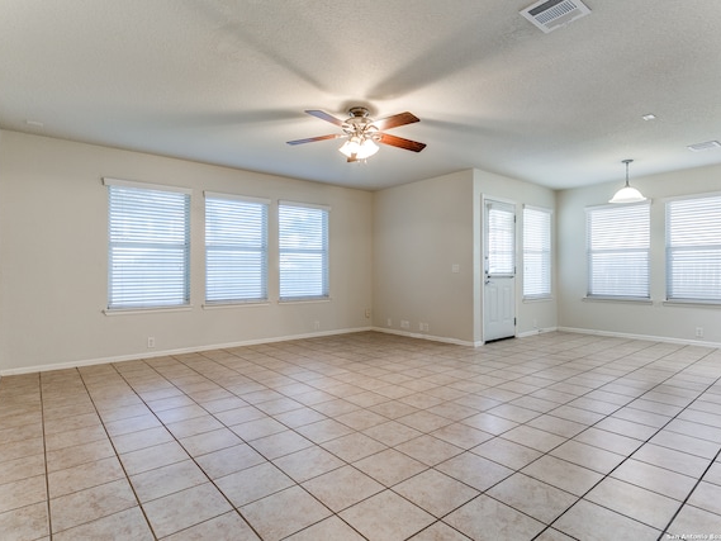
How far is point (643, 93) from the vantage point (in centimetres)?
333

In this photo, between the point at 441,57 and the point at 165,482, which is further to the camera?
the point at 441,57

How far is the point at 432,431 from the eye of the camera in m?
2.85

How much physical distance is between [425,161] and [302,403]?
3575 mm

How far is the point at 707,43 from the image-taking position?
2.58 metres

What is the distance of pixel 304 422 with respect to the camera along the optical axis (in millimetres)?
3056

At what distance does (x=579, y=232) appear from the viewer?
23.5 feet

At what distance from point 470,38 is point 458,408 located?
2713mm

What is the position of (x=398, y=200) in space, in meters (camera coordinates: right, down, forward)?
(0.67, -1.22, 7.08)

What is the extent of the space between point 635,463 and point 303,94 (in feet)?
11.5

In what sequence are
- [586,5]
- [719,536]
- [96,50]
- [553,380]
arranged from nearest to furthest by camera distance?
[719,536]
[586,5]
[96,50]
[553,380]

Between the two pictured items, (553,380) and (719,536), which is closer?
(719,536)

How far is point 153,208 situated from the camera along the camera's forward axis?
529 centimetres

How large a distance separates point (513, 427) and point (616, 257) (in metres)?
5.09

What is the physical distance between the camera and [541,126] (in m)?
4.11

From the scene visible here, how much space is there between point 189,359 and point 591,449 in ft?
14.7

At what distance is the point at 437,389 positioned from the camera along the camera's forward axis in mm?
3851

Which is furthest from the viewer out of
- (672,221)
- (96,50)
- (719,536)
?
(672,221)

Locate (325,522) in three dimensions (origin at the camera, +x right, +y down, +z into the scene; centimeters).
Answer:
(-16, 114, 184)

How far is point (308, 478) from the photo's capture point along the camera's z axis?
88.1 inches

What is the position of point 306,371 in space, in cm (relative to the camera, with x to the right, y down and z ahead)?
(-61, 113, 456)

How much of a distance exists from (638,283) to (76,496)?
7376 millimetres

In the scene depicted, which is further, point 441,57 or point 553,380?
point 553,380
